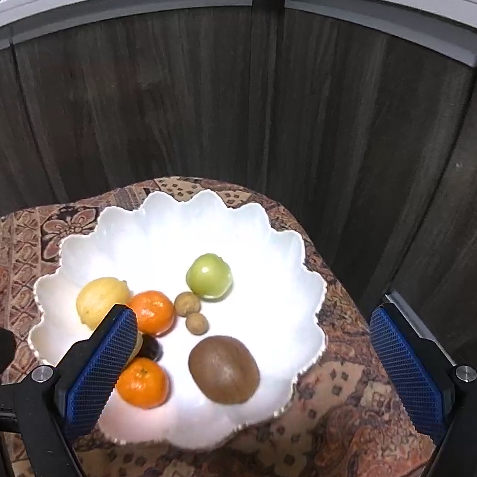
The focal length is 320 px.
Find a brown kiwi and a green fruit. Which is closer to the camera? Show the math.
Brown kiwi: at (221, 364), depth ~ 23.6 cm
Green fruit: at (206, 277), depth ~ 31.2 cm
Compare the depths: 23.6 < 31.2
Answer: brown kiwi
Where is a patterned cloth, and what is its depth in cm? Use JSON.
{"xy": [344, 457], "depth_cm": 21.4}
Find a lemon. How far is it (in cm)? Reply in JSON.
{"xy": [100, 294], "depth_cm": 27.5}
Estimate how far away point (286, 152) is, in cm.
59.6
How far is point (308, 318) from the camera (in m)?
0.273
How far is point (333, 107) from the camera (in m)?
0.426
